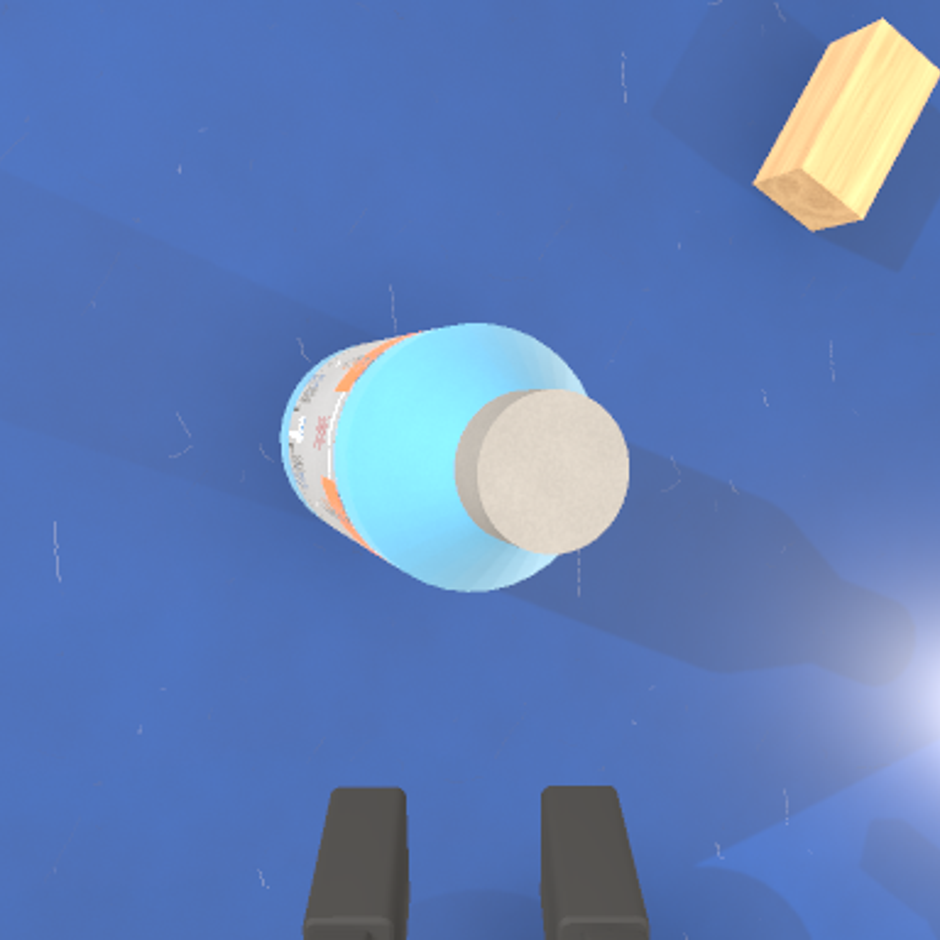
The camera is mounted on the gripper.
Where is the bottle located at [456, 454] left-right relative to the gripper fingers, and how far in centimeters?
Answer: 0.3 cm to the left
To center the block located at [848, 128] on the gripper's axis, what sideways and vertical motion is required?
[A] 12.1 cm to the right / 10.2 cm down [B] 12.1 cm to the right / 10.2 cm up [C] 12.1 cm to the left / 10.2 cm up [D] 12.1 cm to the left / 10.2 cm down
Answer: [B] 12.1 cm to the right / 10.2 cm up
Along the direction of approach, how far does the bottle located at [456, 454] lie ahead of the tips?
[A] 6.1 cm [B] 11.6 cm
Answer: [A] 6.1 cm
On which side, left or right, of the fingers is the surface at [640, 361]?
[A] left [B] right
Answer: [B] right
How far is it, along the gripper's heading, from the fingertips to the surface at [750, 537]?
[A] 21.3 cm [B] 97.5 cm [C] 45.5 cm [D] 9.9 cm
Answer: [A] 21.3 cm
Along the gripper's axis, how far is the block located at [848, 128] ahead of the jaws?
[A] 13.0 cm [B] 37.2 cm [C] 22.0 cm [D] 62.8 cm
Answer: [C] 22.0 cm
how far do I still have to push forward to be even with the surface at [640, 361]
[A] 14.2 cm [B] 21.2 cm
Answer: [B] 21.2 cm
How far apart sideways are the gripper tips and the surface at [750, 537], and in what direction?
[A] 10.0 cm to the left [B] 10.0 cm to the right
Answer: [B] 10.0 cm to the right
